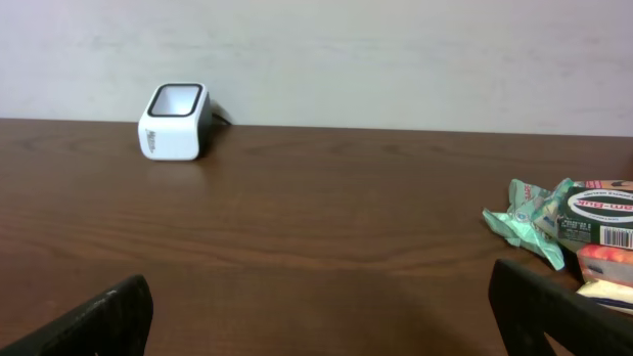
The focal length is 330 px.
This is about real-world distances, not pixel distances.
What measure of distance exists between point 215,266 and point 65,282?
13.5 cm

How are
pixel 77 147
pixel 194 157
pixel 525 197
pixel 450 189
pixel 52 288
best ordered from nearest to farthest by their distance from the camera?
pixel 52 288 < pixel 525 197 < pixel 450 189 < pixel 194 157 < pixel 77 147

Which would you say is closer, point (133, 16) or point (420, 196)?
point (420, 196)

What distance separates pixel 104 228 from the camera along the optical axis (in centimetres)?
36.7

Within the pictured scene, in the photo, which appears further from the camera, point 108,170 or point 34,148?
point 34,148

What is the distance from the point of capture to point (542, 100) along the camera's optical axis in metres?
0.539

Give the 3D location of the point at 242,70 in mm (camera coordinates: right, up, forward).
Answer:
(-124, 182, 555)

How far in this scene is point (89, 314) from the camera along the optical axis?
71mm

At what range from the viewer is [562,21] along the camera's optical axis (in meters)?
0.481

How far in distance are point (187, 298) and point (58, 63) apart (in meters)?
0.552

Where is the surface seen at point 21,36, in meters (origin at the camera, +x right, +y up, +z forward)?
(-0.514, 0.247, 0.566)

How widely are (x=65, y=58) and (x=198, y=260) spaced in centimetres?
50.4

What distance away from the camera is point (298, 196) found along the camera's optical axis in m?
0.425

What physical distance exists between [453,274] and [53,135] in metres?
0.670

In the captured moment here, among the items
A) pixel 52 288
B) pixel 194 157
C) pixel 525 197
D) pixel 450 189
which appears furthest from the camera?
pixel 194 157

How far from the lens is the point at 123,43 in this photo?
55.2 cm

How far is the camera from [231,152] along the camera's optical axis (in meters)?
0.526

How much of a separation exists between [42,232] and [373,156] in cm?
43.6

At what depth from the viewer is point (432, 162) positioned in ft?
1.661

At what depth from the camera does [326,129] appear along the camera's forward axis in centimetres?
60.4

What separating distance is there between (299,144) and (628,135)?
565 mm

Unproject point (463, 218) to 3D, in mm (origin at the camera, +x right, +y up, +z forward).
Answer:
(174, -48, 393)

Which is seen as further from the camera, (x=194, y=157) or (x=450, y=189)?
(x=194, y=157)
